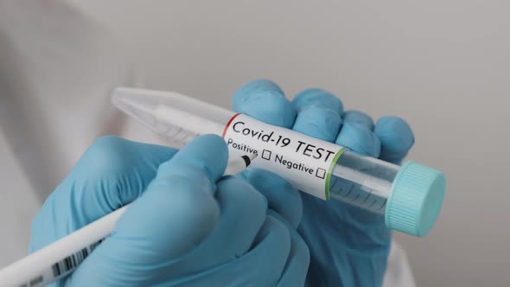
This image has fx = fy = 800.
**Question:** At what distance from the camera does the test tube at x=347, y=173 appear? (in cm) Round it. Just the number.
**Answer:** 27

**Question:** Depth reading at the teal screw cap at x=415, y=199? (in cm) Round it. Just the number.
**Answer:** 25

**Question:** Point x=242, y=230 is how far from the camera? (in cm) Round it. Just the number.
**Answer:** 24

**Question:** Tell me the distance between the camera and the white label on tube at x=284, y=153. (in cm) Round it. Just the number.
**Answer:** 27

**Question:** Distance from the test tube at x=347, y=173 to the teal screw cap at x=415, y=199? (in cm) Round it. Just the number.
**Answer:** 3

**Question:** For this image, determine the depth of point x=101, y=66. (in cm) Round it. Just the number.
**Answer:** 34

